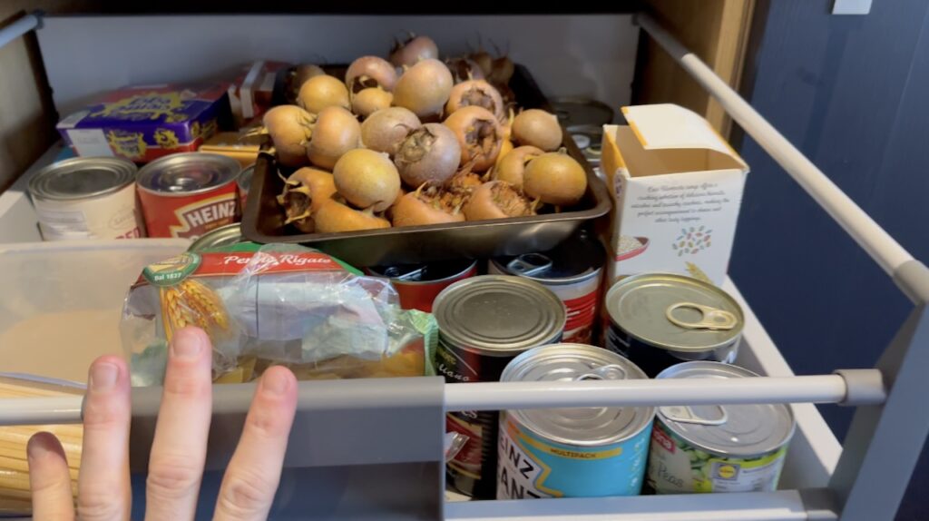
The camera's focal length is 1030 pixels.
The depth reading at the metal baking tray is 0.604 m.
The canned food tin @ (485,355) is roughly 0.067 m across.
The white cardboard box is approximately 0.080 m in width.
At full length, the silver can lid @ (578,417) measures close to 0.078 m.
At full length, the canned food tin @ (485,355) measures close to 0.123 m.
